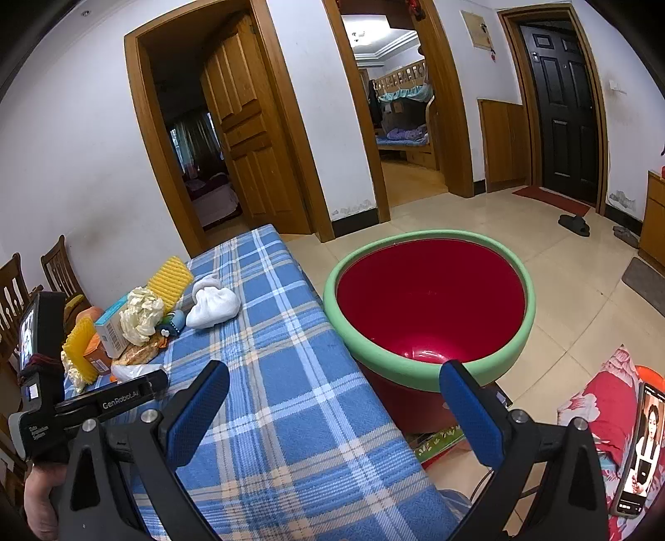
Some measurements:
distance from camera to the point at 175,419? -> about 0.2 ft
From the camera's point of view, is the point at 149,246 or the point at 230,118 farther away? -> the point at 230,118
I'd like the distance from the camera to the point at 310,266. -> about 5.1 ft
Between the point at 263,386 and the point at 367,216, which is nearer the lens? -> the point at 263,386
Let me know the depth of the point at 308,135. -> about 4.5 ft
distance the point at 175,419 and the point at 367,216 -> about 6.0 ft
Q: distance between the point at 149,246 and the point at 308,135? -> about 4.2 ft
